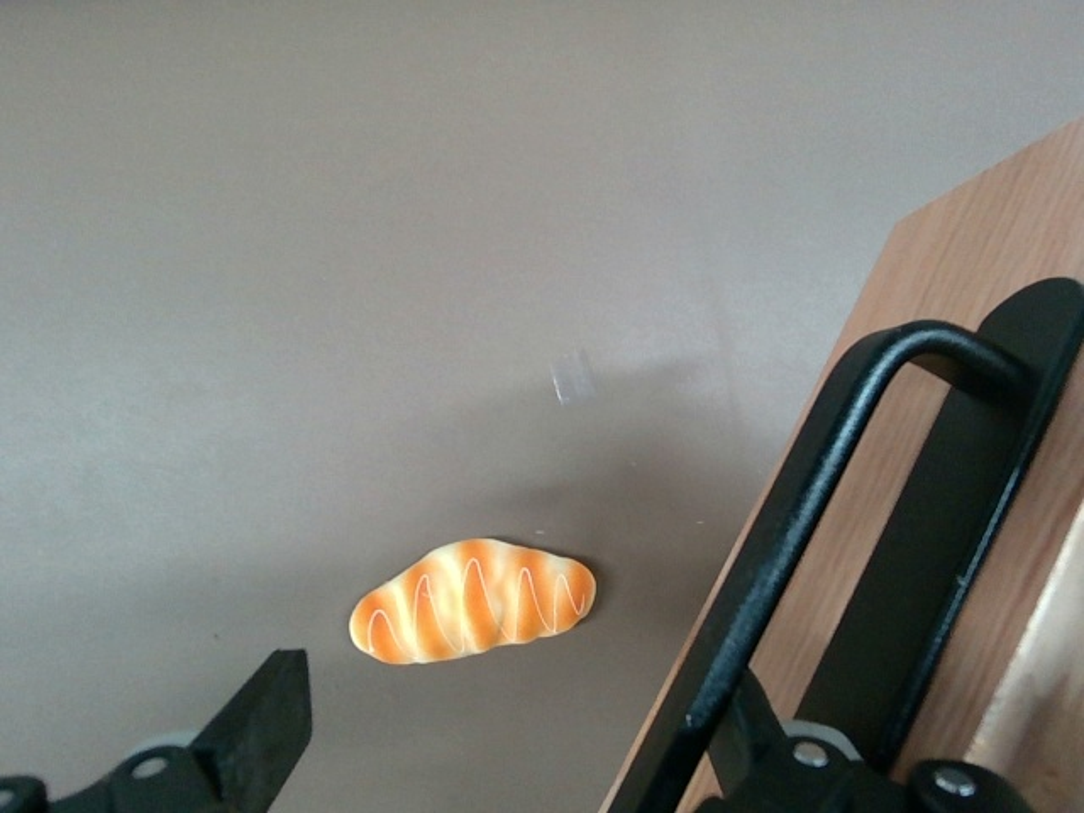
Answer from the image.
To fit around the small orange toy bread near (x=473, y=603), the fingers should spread 6.1 centimeters.
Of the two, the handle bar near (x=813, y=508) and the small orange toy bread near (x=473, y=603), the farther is the small orange toy bread.
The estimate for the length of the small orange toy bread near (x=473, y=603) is 13.7 centimeters.
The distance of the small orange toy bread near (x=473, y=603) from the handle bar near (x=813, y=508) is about 27.1 centimeters.
